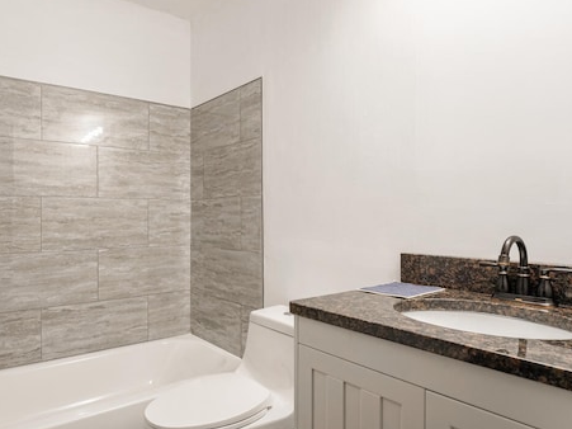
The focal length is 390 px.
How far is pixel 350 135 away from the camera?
176 centimetres

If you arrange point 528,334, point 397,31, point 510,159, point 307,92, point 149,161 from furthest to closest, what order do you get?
point 149,161 > point 307,92 > point 397,31 > point 510,159 > point 528,334

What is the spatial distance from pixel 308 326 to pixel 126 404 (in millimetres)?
1195

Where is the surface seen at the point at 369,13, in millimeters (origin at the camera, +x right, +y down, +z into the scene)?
(338, -823, 1704)

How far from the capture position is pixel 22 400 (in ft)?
6.69

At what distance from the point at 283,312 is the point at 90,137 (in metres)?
1.61

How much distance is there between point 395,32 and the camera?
5.29ft

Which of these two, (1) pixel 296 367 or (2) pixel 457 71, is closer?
(1) pixel 296 367

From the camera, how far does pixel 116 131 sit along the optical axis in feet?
8.18

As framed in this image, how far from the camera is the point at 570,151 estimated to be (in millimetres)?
1179

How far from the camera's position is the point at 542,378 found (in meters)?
0.68

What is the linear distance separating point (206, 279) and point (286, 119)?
4.02 feet

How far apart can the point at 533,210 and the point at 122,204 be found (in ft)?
7.25

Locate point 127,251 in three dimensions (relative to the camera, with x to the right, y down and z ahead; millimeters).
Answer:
(-1048, 249, 2522)

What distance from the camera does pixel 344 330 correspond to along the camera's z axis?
40.5 inches

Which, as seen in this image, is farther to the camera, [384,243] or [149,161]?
[149,161]

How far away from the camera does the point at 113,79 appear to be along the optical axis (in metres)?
2.50

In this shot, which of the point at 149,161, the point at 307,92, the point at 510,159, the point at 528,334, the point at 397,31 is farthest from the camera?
the point at 149,161

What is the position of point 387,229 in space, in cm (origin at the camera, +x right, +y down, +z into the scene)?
(40, 6, 162)

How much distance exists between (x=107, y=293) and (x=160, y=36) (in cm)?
177

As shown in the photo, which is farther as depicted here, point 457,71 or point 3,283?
point 3,283

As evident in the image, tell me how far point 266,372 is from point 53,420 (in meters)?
0.95

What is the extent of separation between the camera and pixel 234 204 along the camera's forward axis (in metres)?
2.42
